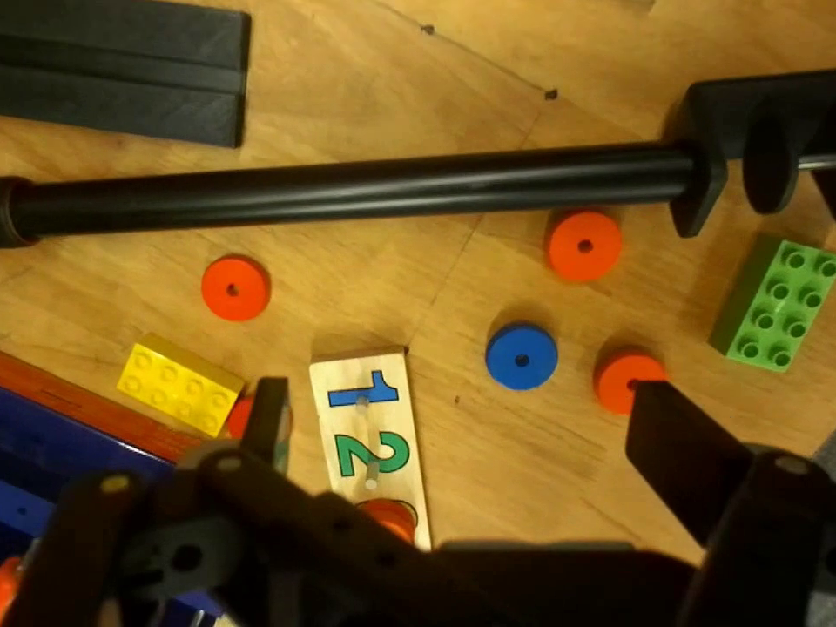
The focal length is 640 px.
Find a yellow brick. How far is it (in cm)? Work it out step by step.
Location: (171, 380)
Edge pixels: (128, 358), (230, 408)
Span in pixels = √((230 − 128)² + (408 − 358)²) = 114 px
Real span ≈ 6.2 cm
Depth = focal length × real span ÷ span in pixels = 640 × 6.2 ÷ 114 = 34.8 cm
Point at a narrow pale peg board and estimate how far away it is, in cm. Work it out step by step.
Location: (345, 375)
Edge pixels: (326, 461), (417, 448)
Span in pixels = √((417 − 326)² + (461 − 448)²) = 92 px
Real span ≈ 5.4 cm
Depth = focal length × real span ÷ span in pixels = 640 × 5.4 ÷ 92 = 37.6 cm
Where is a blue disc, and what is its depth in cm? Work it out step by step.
Location: (523, 347)
Edge pixels: (486, 356), (557, 356)
Span in pixels = 557 − 486 = 71 px
Real span ≈ 3.8 cm
Depth = focal length × real span ÷ span in pixels = 640 × 3.8 ÷ 71 = 34.3 cm
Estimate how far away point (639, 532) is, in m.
0.380
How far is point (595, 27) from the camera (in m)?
0.302
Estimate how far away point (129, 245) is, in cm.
35.6
